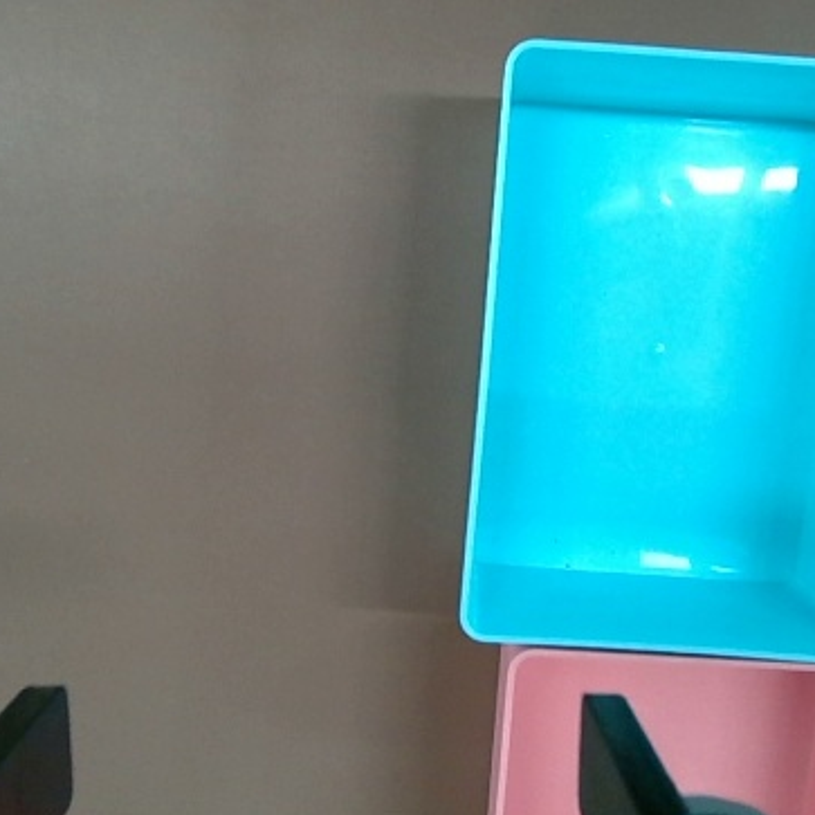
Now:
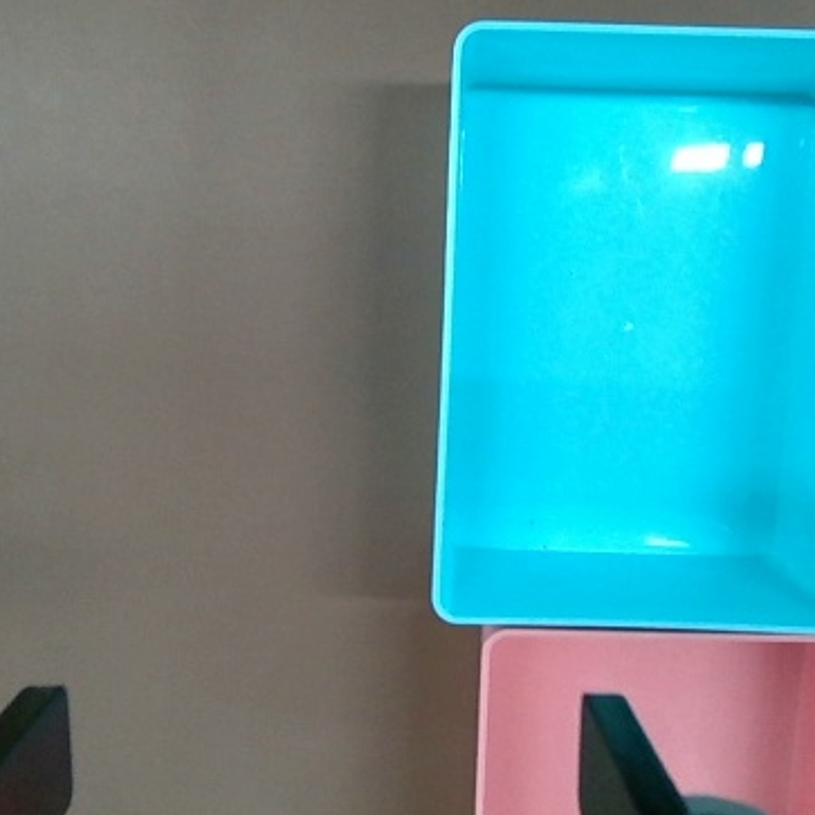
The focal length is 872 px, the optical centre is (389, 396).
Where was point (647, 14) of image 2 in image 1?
[692, 37]
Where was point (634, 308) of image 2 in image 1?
[667, 330]
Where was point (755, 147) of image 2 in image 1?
[789, 172]
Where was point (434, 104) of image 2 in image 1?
[478, 118]
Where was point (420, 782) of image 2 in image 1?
[434, 797]
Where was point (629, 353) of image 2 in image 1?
[661, 375]
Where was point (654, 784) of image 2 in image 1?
on the gripper
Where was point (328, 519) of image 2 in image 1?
[352, 530]
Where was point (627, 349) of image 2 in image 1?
[659, 370]
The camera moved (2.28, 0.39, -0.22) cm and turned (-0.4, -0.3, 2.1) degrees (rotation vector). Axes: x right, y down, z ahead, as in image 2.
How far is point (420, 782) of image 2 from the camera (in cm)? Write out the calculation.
Match in image 1: (434, 797)
Lens distortion: small
Without the rotation = (434, 797) rotated by (0.4, 0.3, -2.1) degrees = (453, 788)
Disparity in x = 453 - 420 = 33 px
Pixels from centre = 453 - 389 = 64 px
Depth = (focal length × move right - pixels from centre × move ahead) / disparity = (872 × 2.28 - 64 × (-0.22)) / 33 = (1988.16 - (-14.08)) / 33 = 2002.24 / 33 = 60.7 cm
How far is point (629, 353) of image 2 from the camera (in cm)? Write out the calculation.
Match in image 1: (661, 375)
Lens distortion: small
Without the rotation = (661, 375) rotated by (0.4, 0.3, -2.1) degrees = (665, 359)
Disparity in x = 665 - 629 = 36 px
Pixels from centre = 665 - 389 = 276 px
Depth = (focal length × move right - pixels from centre × move ahead) / disparity = (872 × 2.28 - 276 × (-0.22)) / 36 = (1988.16 - (-60.72)) / 36 = 2048.88 / 36 = 56.9 cm
